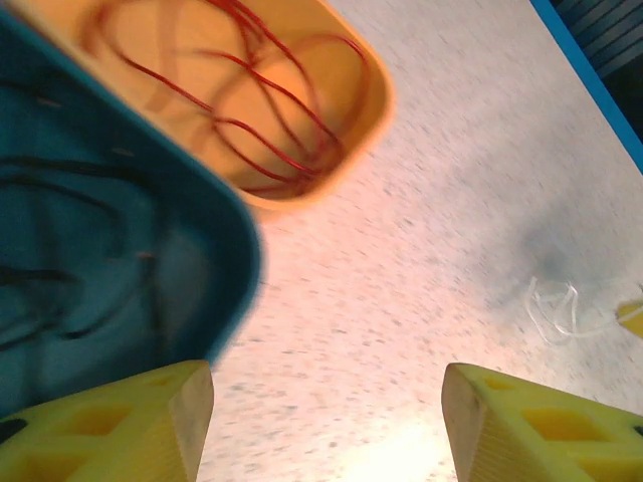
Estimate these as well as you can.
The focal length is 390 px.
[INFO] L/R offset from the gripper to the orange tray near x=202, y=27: Left 3.9 in
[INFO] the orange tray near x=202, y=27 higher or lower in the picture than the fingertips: Higher
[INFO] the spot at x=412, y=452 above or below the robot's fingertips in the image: Below
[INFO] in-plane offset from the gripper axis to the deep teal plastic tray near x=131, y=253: Left 4.7 in, down 1.6 in
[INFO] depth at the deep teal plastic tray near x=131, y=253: 9.3 in
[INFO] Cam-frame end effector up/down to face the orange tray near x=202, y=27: Up
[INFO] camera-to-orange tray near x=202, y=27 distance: 12.0 in
